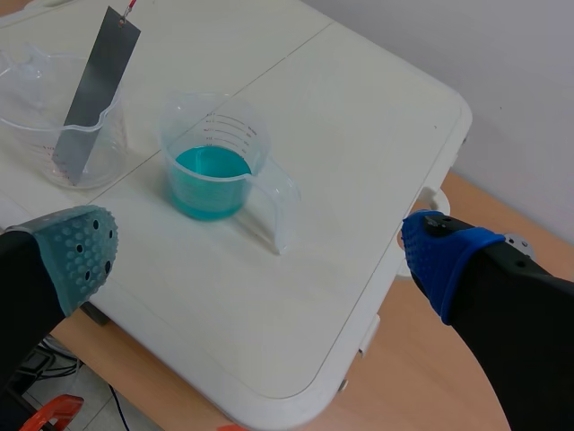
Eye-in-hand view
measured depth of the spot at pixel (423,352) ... 523 millimetres
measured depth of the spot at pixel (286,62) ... 514 millimetres
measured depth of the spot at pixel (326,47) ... 559 millimetres
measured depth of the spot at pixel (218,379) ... 284 millimetres
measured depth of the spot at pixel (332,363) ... 316 millimetres
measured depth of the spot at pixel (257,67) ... 492 millimetres
